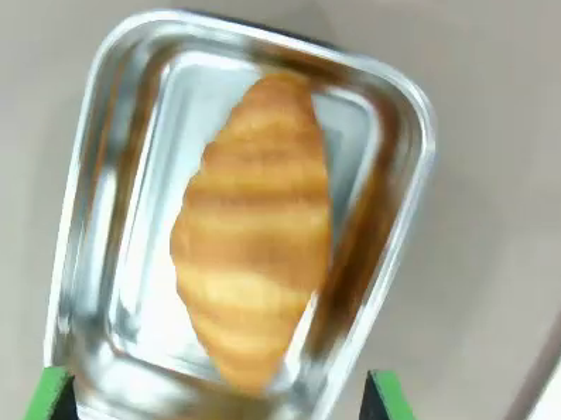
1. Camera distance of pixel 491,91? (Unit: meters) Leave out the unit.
0.221
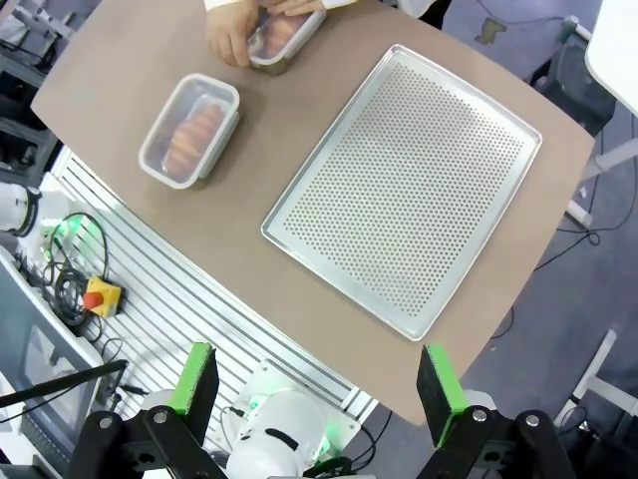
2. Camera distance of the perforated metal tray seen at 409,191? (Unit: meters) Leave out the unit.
0.552
